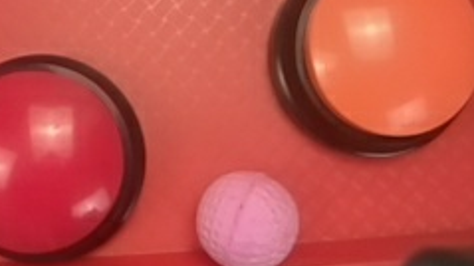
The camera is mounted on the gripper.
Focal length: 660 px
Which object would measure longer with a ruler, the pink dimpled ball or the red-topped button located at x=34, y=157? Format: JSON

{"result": "red-topped button"}

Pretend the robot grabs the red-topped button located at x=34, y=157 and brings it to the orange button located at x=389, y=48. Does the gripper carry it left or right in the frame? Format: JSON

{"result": "right"}

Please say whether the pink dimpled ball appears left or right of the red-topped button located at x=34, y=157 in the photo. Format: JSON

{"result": "right"}

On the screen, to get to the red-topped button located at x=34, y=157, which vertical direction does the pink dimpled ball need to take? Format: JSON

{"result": "up"}

